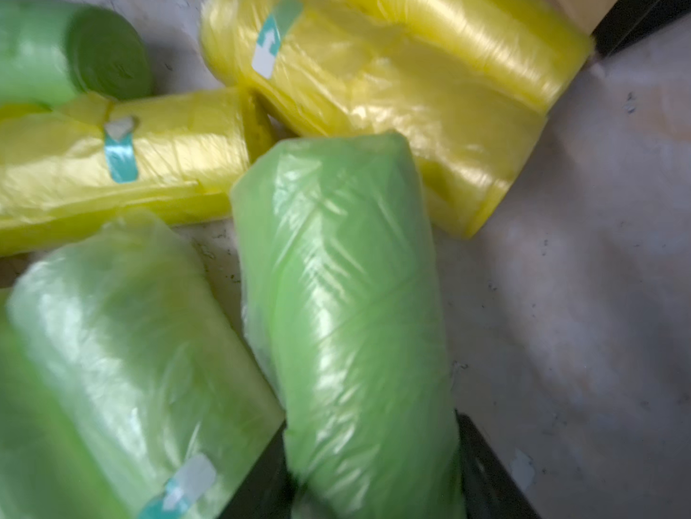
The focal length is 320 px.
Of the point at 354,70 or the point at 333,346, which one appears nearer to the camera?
the point at 333,346

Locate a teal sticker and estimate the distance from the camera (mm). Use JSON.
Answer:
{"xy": [120, 157], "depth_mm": 119}

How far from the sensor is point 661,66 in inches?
6.00

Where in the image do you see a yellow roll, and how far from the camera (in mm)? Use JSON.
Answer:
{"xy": [47, 180], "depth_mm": 122}

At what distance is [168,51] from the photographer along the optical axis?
0.593 ft

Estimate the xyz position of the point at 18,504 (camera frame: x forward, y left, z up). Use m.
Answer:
(0.107, 0.099, -0.069)

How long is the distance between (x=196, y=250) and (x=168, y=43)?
11.2 centimetres

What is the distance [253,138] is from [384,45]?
58 millimetres

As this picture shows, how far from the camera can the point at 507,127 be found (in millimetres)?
103

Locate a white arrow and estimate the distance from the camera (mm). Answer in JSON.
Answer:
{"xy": [269, 42], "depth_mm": 121}

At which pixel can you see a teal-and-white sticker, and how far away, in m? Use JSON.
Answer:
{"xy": [180, 490], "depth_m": 0.103}

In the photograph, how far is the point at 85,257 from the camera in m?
0.117

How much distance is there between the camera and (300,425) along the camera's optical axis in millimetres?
69

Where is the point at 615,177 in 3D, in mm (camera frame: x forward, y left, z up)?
(147, -135, 38)

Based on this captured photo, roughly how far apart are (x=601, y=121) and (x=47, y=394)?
260 millimetres

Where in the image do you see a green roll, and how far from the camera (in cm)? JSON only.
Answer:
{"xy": [96, 367], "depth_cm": 11.0}

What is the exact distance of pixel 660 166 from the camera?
0.146 metres

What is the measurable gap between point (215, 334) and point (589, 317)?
164 millimetres

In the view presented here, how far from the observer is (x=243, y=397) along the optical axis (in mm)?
119

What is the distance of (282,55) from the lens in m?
0.120

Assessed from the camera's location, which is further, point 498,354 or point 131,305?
point 498,354

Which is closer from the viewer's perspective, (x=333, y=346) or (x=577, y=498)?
(x=333, y=346)
